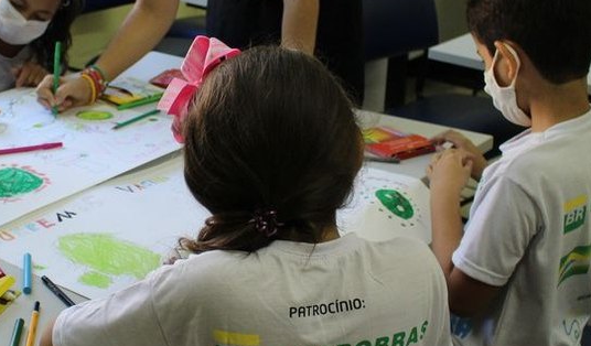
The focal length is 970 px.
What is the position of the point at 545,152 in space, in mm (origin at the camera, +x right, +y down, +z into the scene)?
(362, -30, 1475)

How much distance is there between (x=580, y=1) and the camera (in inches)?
61.4

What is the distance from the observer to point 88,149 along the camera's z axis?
71.6 inches

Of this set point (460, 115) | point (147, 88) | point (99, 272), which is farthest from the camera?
point (460, 115)

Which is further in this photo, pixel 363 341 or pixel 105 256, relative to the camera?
pixel 105 256

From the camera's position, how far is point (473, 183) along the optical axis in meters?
2.13

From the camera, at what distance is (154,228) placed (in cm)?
151

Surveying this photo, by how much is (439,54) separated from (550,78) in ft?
4.18

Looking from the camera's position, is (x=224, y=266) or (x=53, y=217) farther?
(x=53, y=217)

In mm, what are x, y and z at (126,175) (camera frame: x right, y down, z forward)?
(-302, 5, 1722)

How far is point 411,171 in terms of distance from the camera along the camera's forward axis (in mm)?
1844

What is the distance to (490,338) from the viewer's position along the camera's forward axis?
158 centimetres

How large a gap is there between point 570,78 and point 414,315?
1.94ft

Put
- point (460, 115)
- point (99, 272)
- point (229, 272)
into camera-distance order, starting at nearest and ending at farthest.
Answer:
point (229, 272), point (99, 272), point (460, 115)

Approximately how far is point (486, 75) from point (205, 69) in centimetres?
46

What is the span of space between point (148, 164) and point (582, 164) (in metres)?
0.75

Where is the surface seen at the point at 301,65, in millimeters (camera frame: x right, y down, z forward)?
(6, -119, 1086)

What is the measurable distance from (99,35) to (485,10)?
2.56 metres

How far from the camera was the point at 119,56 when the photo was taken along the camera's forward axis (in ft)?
7.16

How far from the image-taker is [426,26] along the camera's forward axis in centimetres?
322

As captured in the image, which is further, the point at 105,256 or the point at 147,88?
the point at 147,88

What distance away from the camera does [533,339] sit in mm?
1580

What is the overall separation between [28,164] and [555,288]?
92cm
